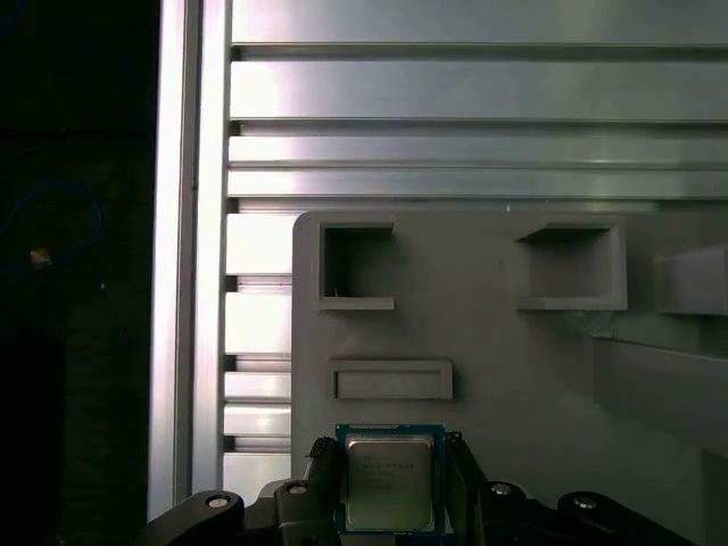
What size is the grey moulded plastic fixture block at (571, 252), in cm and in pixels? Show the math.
Actual span ≈ 3.7 cm
Opposite edges: (571, 219), (572, 309)
Apparent span = sqrt((572 - 571)^2 + (309 - 219)^2) = 90 px
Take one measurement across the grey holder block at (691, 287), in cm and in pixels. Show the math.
Actual span ≈ 2.8 cm
Opposite edges: (691, 250), (691, 313)
Apparent span = 313 - 250 = 63 px
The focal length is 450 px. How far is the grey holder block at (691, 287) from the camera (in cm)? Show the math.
Depth = focal length * actual span / apparent span = 450 * 2.8 / 63 = 20.0 cm
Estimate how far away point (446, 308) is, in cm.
21.8
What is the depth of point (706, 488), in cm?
21.4
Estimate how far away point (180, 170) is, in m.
0.229
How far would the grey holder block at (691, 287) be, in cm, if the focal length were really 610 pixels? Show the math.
Depth = focal length * actual span / apparent span = 610 * 2.8 / 63 = 27.1 cm
